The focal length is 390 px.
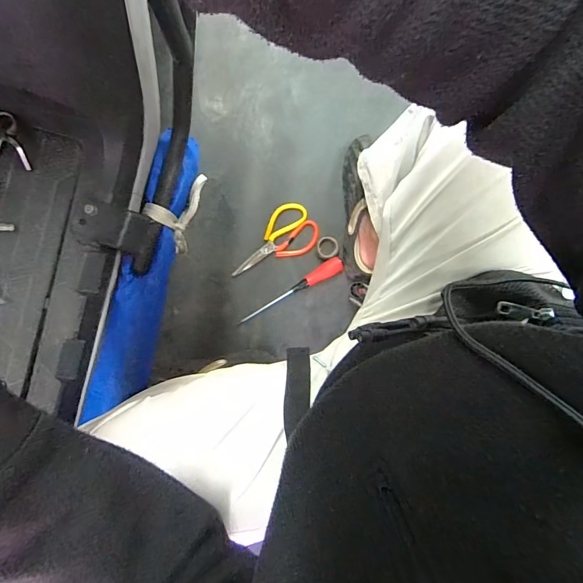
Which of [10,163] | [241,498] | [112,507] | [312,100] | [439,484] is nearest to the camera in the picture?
[439,484]

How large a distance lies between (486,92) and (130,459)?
0.337 m

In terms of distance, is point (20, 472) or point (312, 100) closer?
point (20, 472)

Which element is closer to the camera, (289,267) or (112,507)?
(112,507)

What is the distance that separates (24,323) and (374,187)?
55.1 centimetres

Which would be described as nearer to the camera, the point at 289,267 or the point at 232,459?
the point at 232,459

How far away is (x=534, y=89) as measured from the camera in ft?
0.551

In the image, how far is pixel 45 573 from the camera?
9.80 inches

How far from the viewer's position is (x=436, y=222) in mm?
461

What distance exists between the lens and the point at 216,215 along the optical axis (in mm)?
815

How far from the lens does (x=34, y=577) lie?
24.7 centimetres

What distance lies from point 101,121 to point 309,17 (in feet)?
1.197

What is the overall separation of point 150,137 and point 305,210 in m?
0.388

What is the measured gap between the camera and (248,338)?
0.847 metres

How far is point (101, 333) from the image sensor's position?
54.3cm

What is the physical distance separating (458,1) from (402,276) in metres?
0.389

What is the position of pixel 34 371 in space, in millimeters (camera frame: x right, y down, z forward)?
(-322, 100, 492)

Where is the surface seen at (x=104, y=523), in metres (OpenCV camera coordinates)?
(-0.130, 0.160, 0.272)

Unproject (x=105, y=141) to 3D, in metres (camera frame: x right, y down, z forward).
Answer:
(-0.218, -0.176, 0.461)

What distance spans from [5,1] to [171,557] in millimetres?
457

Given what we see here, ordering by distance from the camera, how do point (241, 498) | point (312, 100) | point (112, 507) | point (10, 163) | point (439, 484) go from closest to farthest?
point (439, 484) → point (112, 507) → point (241, 498) → point (10, 163) → point (312, 100)

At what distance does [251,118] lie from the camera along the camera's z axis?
81.4cm

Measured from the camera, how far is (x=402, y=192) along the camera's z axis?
48.1cm
